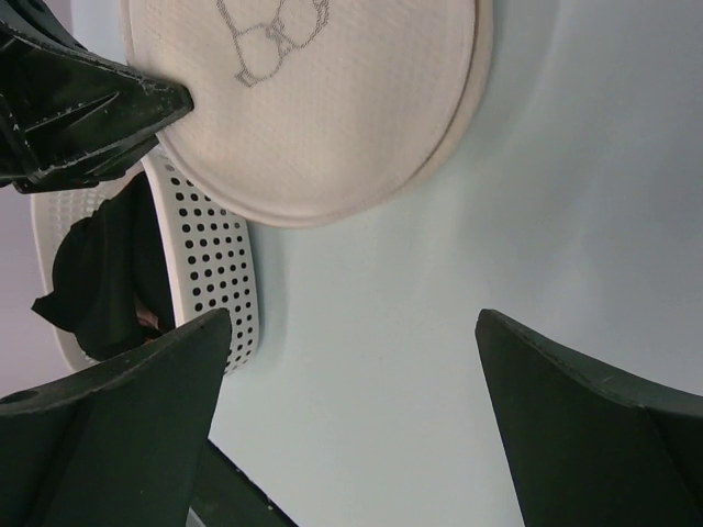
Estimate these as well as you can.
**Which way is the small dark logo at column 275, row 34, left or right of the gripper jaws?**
left

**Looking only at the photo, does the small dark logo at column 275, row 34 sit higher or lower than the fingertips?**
higher

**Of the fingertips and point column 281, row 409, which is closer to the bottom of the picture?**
point column 281, row 409

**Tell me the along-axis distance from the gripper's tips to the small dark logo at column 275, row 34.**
120 millimetres

